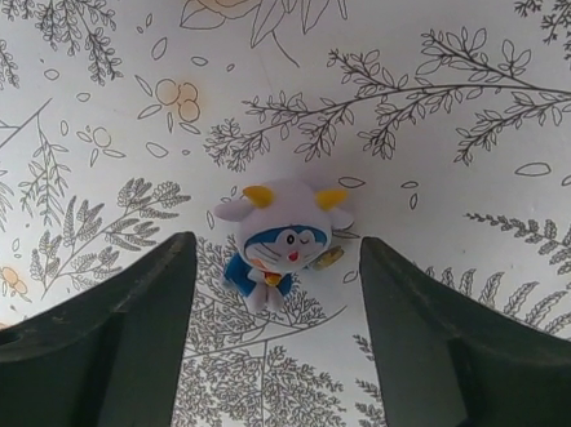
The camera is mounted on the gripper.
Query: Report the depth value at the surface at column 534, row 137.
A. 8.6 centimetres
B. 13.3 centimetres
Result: B. 13.3 centimetres
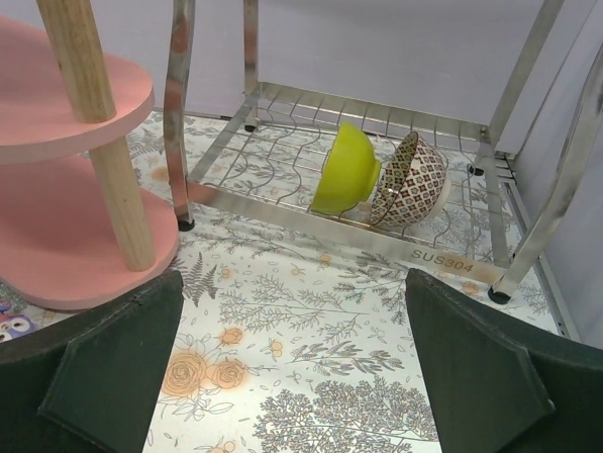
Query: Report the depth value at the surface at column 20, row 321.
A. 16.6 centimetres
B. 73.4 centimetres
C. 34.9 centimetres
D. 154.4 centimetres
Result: C. 34.9 centimetres
